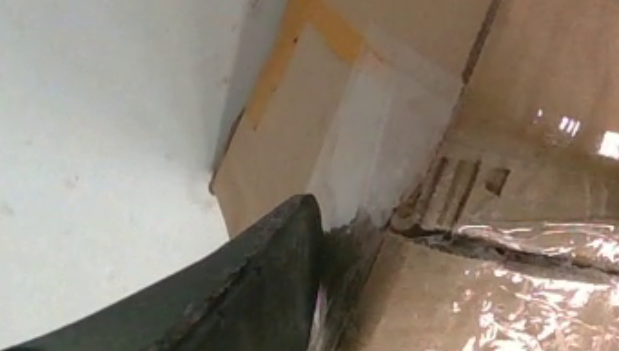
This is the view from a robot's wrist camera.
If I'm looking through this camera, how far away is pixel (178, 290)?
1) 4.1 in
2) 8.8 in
1
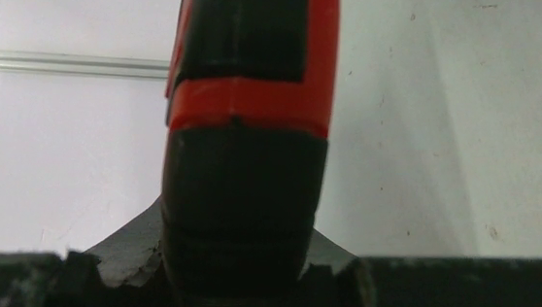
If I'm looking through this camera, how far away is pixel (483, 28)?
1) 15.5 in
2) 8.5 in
2
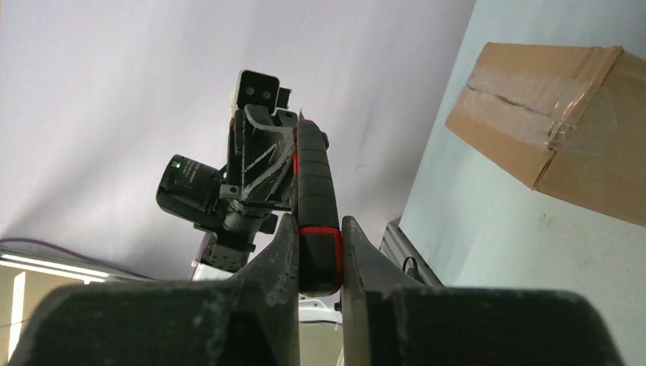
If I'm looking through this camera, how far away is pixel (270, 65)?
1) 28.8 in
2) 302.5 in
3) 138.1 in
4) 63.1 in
1
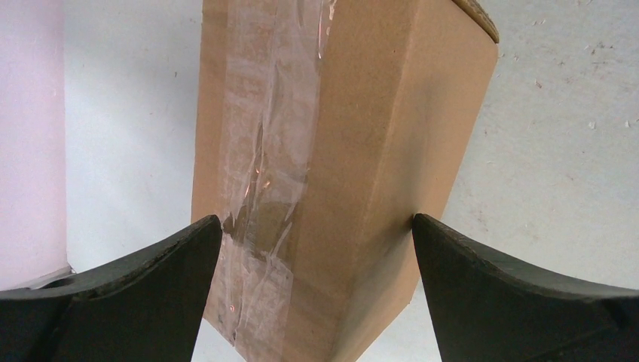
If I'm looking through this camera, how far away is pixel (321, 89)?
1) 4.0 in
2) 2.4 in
1
